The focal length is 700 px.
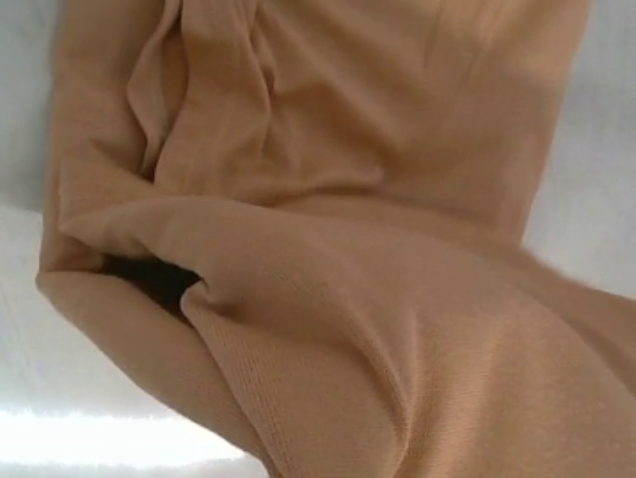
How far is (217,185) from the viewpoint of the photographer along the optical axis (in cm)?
24.1

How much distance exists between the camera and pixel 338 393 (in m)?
0.097

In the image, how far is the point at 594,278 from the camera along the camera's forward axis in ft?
1.228

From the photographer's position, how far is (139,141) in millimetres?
231

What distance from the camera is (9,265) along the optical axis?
222mm

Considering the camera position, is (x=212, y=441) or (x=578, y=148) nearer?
(x=212, y=441)

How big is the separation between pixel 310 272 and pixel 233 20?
5.82 inches

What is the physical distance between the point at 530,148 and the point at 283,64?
128 millimetres

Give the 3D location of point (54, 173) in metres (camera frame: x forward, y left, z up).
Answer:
(0.218, 0.082, 0.020)

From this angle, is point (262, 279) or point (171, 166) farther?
point (171, 166)

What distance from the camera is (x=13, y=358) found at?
22.8cm

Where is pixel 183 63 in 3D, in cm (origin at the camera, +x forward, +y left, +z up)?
(23.6, 4.5, 5.8)

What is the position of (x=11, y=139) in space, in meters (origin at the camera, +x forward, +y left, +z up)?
(0.216, 0.094, 0.030)

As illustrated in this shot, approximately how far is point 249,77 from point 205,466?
5.92 inches

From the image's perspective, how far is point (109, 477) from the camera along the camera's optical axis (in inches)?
9.96

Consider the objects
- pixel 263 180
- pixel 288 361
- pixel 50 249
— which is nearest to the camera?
pixel 288 361

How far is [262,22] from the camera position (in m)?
0.247

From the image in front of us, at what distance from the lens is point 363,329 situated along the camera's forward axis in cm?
10.1

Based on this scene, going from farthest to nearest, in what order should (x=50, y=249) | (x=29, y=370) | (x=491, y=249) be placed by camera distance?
1. (x=491, y=249)
2. (x=29, y=370)
3. (x=50, y=249)

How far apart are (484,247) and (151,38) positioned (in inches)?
6.37

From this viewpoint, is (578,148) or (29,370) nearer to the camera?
(29,370)

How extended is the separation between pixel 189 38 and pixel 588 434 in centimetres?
17.1

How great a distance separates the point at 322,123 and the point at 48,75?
0.097 m
